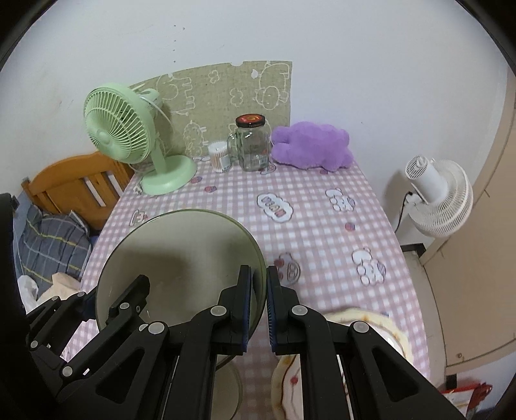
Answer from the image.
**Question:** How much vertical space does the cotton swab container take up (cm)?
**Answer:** The cotton swab container stands 7.4 cm high.

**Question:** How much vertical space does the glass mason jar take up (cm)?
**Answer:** In this pose, the height of the glass mason jar is 14.0 cm.

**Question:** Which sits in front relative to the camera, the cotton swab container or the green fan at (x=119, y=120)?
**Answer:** Of the cotton swab container and the green fan at (x=119, y=120), the one in front from the camera's view is the green fan.

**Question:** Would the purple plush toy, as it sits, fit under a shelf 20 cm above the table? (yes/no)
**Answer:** yes

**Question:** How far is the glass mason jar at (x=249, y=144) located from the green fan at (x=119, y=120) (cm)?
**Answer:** In the real scene, the glass mason jar at (x=249, y=144) and the green fan at (x=119, y=120) are separated by 30.4 cm, point to point.

